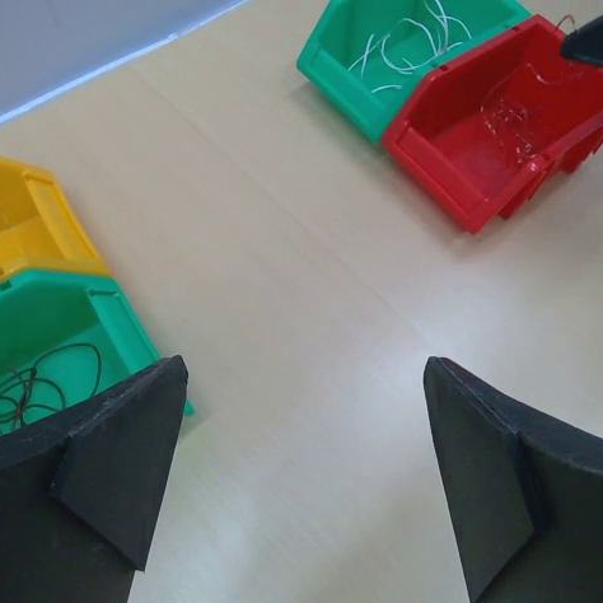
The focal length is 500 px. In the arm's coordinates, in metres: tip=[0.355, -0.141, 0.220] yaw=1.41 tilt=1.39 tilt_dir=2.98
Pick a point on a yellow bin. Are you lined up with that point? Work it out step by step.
Yellow bin: pixel (28, 204)
Spot straight below the gripper: (310, 487)
Offset right in the image ≈ -0.227 m
Offset up in the image ≈ 0.210 m
Image right, in the arm's axes = (cos(yaw), sin(yaw)) = (cos(1.41), sin(1.41)) = (0.160, 0.987)
Image up, in the arm's axes = (-sin(yaw), cos(yaw)) = (-0.987, 0.160)
Move = offset right * image right + offset up * image up = -0.227 * (0.160, 0.987) + 0.210 * (-0.987, 0.160) = (-0.244, -0.190) m
New position = tip + move = (0.355, -0.141) + (-0.244, -0.190) = (0.111, -0.331) m
Distance to move = sqrt((-0.244)^2 + (-0.190)^2) = 0.309 m
Lined up (within 0.02 m)? 0.309 >= 0.02, so no
